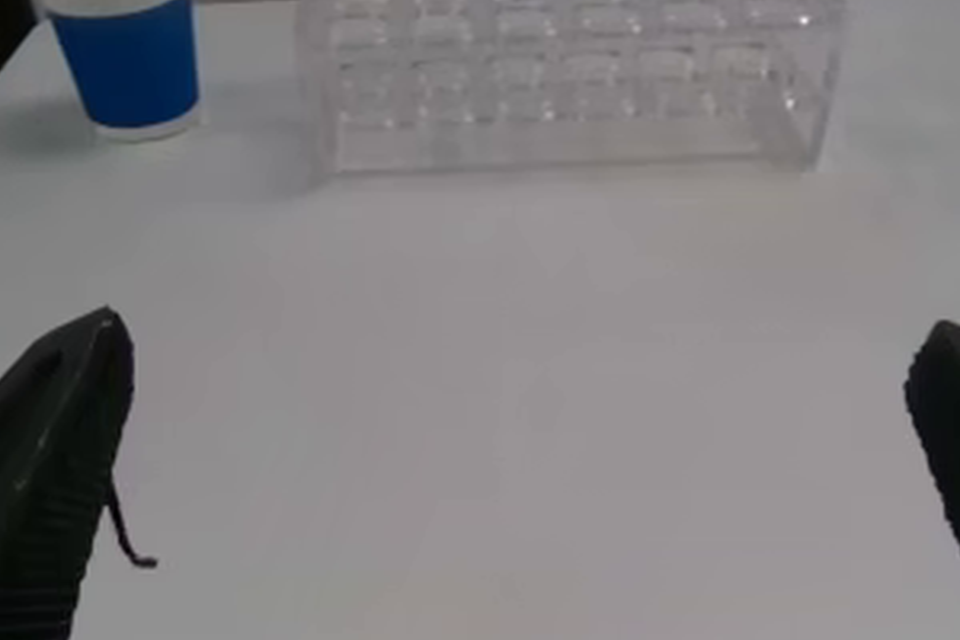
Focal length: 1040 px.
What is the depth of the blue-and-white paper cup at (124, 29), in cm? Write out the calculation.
Physical span: about 6.5 cm
Opposite edges: (55, 35), (192, 24)
Span in pixels = sqrt((192 - 55)^2 + (35 - 24)^2) = 137 px
Distance = focal length * physical span / span in pixels = 1040 * 6.5 / 137 = 49.3 cm
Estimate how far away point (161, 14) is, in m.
0.492
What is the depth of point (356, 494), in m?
0.338
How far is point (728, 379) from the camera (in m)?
0.370
